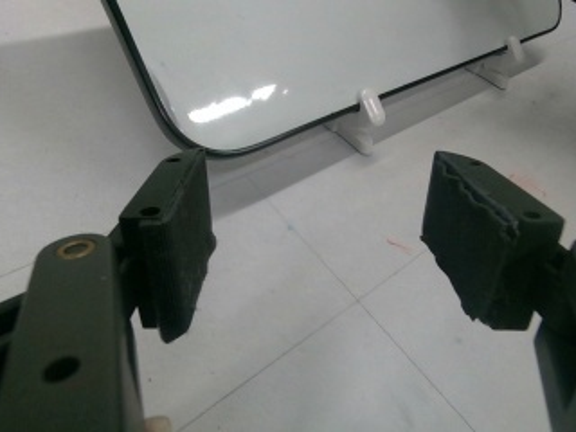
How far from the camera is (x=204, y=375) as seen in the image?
149mm

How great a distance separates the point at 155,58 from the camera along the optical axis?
168mm

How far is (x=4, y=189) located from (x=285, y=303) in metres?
0.145

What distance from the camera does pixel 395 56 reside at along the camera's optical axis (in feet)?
0.783

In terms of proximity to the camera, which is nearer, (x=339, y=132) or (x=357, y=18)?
(x=357, y=18)

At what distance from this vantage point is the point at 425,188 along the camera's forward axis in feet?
0.771

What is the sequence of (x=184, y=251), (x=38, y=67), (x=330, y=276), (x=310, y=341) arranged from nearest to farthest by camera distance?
(x=184, y=251), (x=310, y=341), (x=330, y=276), (x=38, y=67)

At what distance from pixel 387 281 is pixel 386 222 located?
38 mm

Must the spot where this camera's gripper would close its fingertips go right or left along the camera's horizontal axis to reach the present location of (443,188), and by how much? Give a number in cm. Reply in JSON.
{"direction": "right", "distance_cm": 3.4}

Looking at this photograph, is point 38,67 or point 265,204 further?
point 38,67

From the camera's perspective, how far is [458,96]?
0.310 meters

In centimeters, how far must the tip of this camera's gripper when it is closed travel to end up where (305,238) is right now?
9.1

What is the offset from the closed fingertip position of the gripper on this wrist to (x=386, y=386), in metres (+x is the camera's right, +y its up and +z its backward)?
(0.033, -0.073, -0.048)

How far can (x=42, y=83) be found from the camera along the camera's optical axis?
0.792 feet

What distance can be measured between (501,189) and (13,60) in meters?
0.293

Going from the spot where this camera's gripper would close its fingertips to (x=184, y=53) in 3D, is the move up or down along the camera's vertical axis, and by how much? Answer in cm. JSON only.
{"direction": "up", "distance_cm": 6.8}

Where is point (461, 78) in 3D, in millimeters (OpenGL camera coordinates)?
(148, 117, -328)

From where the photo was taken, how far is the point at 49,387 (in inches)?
1.96

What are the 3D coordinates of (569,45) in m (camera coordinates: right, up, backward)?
(0.304, 0.184, -0.413)

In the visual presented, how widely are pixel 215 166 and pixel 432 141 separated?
14.9 centimetres

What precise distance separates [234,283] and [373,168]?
0.116 m

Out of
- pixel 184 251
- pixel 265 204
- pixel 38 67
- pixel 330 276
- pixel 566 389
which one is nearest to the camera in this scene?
pixel 566 389

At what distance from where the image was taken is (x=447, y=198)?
0.329ft

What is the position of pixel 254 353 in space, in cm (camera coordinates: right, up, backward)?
(-1.3, -5.5, -15.7)

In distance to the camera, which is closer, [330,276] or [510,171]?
[330,276]

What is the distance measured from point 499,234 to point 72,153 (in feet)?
0.681

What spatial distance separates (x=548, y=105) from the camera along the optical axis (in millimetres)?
323
